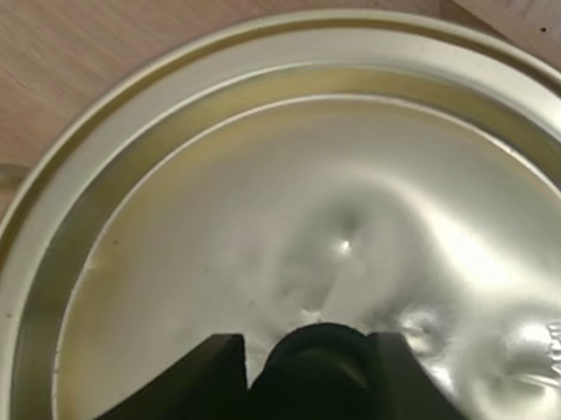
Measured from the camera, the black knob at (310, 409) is 11.8 cm away.
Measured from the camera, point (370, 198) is 14.1 cm away.
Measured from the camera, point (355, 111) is 14.8 cm away.
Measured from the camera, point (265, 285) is 14.7 cm away.
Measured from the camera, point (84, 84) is 24.6 cm away.
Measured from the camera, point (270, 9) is 23.2 cm away.
